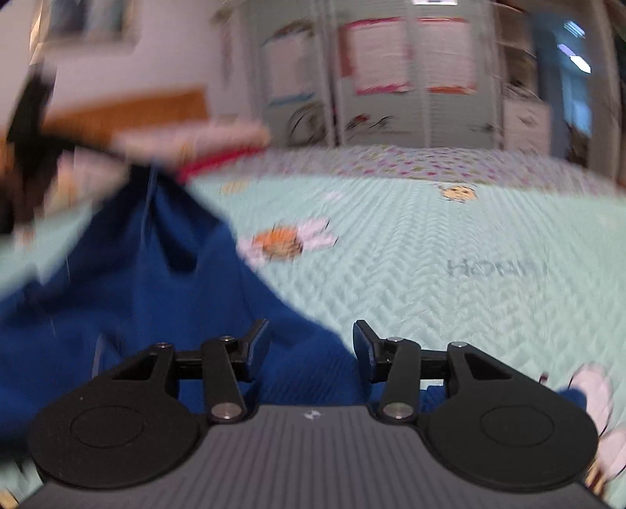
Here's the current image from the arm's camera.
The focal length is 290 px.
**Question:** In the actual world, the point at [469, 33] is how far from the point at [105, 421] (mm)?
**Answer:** 2496 mm

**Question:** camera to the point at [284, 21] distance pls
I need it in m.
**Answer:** 1.922 m

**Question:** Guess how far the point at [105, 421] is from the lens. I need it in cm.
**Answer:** 4.3 cm

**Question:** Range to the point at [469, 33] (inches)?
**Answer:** 57.0 in

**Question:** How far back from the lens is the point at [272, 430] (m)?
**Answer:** 0.051 m

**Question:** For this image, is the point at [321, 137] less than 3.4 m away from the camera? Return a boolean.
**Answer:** true

